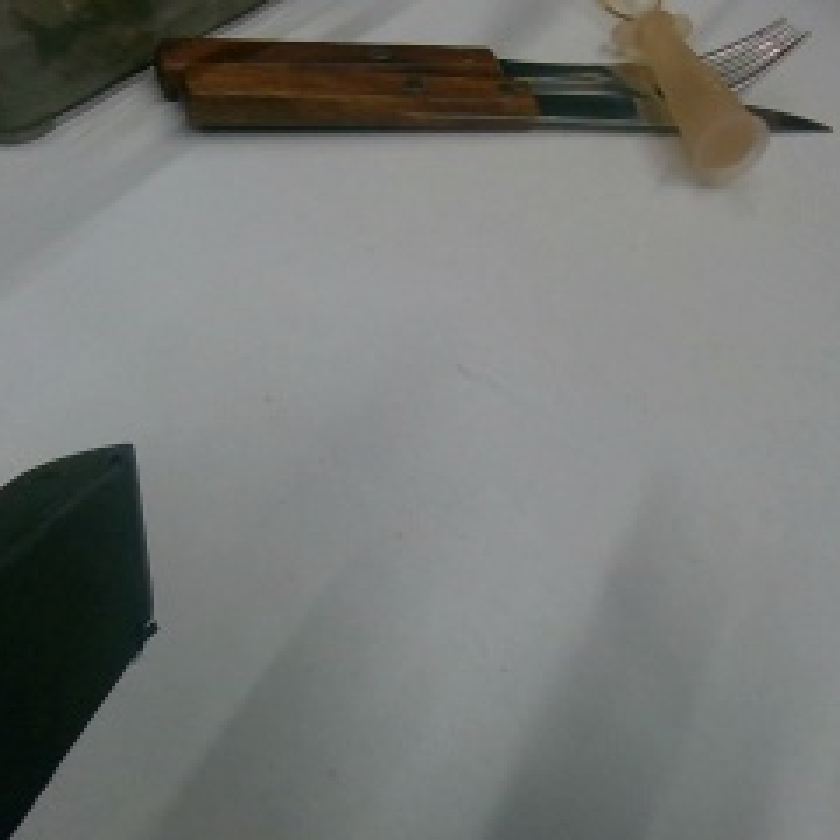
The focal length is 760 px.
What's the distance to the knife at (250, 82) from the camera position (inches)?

I'd say 7.9 in.

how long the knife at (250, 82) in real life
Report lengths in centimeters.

Roughly 14.9 cm.

